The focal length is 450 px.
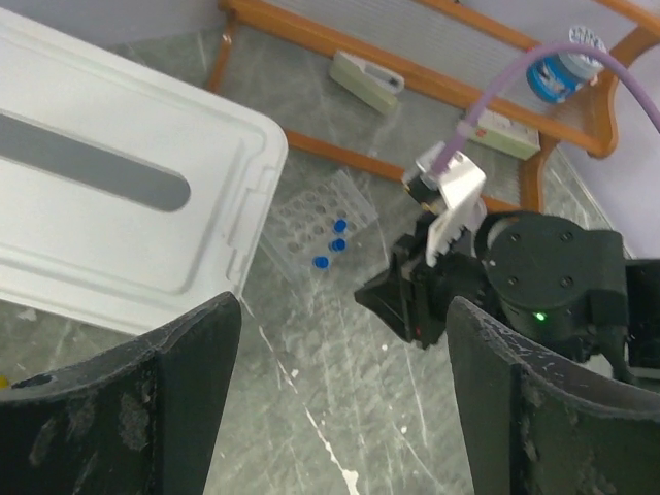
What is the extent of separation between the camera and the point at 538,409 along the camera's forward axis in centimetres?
7.1

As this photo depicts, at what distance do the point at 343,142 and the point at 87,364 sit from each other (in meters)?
0.551

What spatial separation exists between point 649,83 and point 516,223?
0.597 m

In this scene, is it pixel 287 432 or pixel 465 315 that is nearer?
pixel 465 315

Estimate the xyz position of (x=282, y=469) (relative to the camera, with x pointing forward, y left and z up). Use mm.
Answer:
(450, 48, -224)

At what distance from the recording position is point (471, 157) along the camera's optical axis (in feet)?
2.210

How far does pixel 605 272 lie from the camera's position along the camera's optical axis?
0.703 ft

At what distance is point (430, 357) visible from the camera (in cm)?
54.1

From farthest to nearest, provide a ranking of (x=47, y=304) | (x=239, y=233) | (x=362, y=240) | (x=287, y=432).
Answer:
(x=362, y=240), (x=287, y=432), (x=239, y=233), (x=47, y=304)

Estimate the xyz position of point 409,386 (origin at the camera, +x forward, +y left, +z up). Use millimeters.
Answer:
(521, -95, -164)

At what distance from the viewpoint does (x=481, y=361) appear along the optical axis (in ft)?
0.342

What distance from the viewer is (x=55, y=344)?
43.1cm

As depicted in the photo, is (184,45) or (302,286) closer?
(302,286)

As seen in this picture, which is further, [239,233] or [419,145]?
[419,145]

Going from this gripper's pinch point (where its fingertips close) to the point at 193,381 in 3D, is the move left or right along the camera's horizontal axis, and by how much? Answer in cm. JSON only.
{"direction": "left", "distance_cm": 3.7}

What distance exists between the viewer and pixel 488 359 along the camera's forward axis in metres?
0.099

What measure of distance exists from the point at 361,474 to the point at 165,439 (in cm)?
43.2

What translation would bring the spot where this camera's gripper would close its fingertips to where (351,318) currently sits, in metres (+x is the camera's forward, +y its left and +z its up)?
(0.379, -0.022, -0.065)

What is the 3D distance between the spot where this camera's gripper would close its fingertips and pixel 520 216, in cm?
15.1

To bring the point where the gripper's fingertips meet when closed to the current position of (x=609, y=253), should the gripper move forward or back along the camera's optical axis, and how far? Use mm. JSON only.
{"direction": "forward", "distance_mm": 68}

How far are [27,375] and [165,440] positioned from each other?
1.336 feet

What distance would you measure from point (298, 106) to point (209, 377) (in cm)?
53.8

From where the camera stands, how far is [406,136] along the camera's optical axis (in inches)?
25.60

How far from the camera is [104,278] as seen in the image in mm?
317

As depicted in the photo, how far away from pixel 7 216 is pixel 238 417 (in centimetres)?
27.0

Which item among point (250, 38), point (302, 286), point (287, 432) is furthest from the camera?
point (250, 38)

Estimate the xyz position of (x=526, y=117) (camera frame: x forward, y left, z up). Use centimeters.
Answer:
(51.4, -23.4, 15.6)
